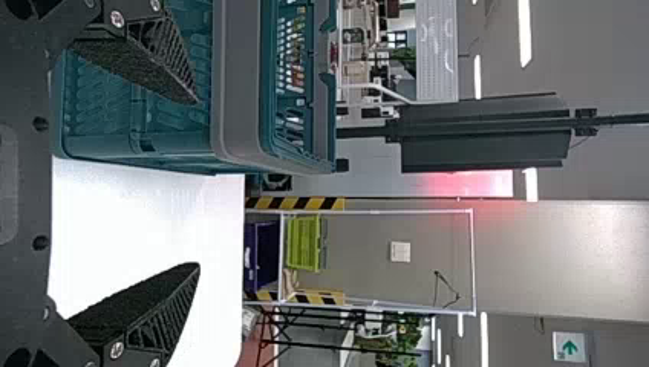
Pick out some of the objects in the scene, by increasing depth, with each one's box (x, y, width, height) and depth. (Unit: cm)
1. teal plastic crate: [54, 0, 281, 174]; 34.5 cm
2. white pegboard panel: [416, 0, 43, 102]; 168.1 cm
3. green plastic crate: [286, 216, 37, 56]; 197.8 cm

